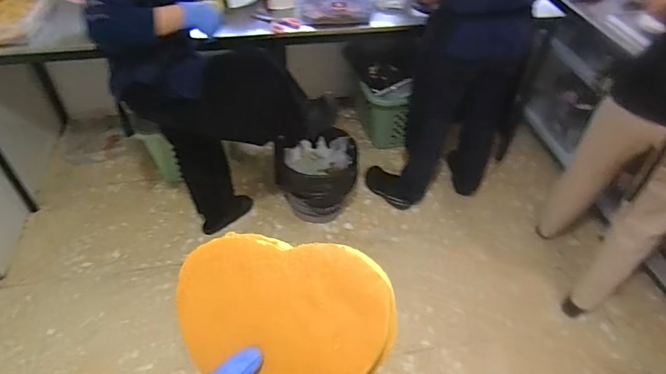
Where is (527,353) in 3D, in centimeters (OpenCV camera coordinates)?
(66.3, 56.9, 153.3)

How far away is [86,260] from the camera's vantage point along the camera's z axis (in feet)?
5.672

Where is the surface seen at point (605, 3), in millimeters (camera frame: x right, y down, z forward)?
(1122, -758, 1851)

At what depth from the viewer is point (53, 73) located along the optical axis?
7.061ft

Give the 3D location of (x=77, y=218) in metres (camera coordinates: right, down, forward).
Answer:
(-1.074, 0.131, 1.890)

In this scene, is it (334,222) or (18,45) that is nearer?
(18,45)

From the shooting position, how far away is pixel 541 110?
2044 millimetres

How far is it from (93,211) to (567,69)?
206.7cm

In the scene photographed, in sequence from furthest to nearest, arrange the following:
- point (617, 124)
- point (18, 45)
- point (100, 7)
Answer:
point (18, 45) → point (617, 124) → point (100, 7)

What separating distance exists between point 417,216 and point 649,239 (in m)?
0.787

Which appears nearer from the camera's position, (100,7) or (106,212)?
(100,7)

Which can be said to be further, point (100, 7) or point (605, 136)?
point (605, 136)

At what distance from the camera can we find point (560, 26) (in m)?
1.785

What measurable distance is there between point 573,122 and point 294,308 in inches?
78.12

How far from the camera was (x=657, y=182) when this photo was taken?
1201mm

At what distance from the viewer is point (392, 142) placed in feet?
6.917

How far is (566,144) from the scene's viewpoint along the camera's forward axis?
2.030 metres

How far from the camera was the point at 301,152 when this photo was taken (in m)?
1.800

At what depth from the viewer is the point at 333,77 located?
2.285 meters

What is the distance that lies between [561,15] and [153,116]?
1605mm

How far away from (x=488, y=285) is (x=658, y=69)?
89.7 centimetres

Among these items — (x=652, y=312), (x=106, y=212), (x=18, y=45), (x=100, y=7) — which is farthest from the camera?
(x=106, y=212)

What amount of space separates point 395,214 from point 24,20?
58.87 inches
